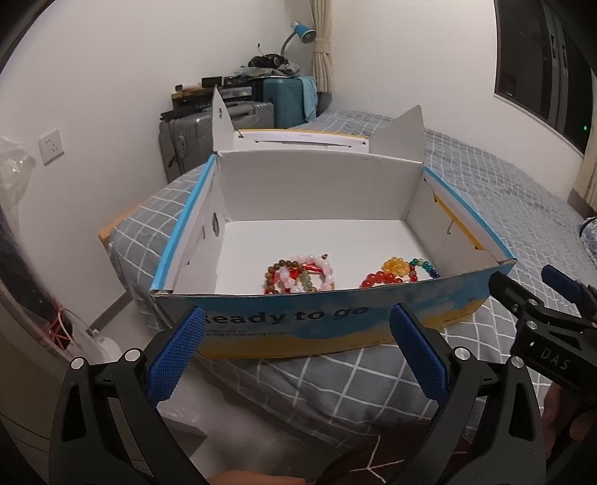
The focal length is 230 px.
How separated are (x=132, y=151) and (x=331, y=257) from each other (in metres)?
0.829

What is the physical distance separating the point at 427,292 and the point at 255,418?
2.410 ft

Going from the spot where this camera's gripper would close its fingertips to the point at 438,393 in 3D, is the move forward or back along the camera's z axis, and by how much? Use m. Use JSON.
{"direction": "back", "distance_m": 0.074}

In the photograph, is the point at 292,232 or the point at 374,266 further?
the point at 292,232

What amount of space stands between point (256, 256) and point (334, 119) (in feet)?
3.275

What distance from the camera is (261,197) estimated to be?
0.343m

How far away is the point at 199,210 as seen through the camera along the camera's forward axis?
211 millimetres

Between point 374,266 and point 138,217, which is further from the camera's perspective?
point 138,217

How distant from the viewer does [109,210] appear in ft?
2.135

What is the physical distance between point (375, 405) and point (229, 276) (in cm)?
23.2

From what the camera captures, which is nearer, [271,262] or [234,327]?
[234,327]

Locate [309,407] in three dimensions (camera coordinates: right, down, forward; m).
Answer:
(0.014, 0.184, 0.213)

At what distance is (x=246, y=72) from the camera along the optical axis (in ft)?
2.639

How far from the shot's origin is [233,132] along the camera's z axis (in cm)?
48.0

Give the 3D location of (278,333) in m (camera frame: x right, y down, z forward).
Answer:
(-0.014, 0.067, 0.167)

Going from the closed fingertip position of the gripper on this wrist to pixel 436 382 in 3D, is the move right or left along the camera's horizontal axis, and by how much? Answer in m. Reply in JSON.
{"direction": "right", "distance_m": 0.050}

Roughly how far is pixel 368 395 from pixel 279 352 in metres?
0.108

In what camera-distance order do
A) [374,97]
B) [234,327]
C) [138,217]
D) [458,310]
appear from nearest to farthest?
[234,327]
[458,310]
[138,217]
[374,97]

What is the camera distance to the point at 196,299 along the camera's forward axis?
0.410 feet

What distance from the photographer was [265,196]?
34.4 centimetres

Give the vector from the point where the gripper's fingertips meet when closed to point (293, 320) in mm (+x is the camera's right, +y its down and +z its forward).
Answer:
(-3, 17, 23)

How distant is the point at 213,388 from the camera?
0.662 metres

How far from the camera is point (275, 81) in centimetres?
83.8

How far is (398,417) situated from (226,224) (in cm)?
36.4

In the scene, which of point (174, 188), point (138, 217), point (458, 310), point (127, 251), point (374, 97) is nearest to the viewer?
point (458, 310)

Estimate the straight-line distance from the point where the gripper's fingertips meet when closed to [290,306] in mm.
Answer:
11

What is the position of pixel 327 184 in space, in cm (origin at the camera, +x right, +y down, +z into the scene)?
(4.7, -9.4, 34.2)
